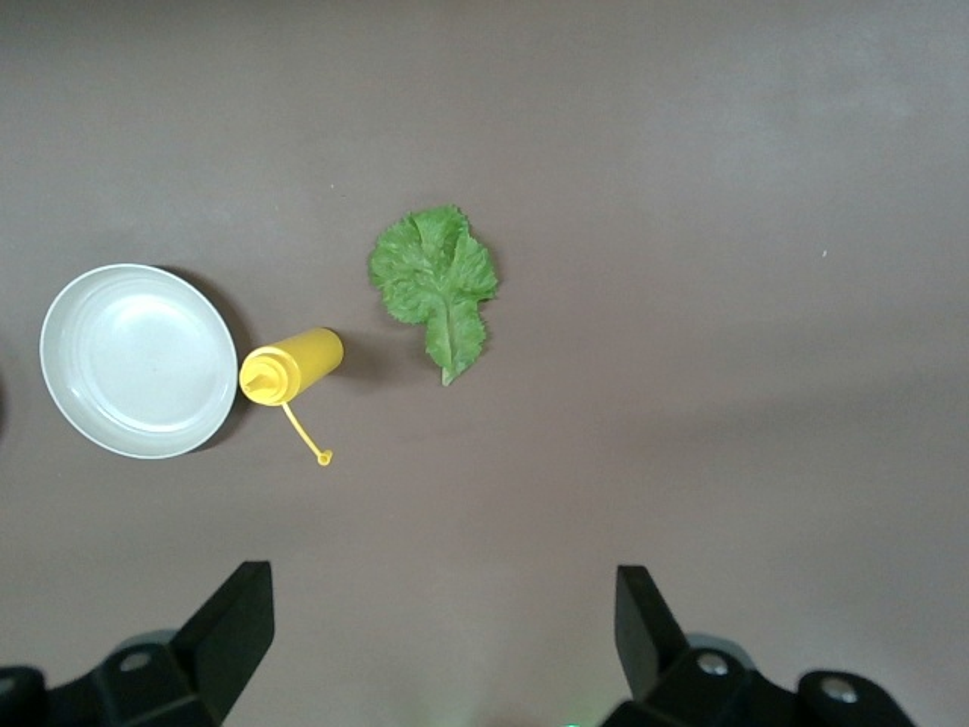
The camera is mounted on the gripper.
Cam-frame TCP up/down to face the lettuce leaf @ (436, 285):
up
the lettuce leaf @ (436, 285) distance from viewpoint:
572 millimetres
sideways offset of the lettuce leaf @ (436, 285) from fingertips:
left 35 millimetres
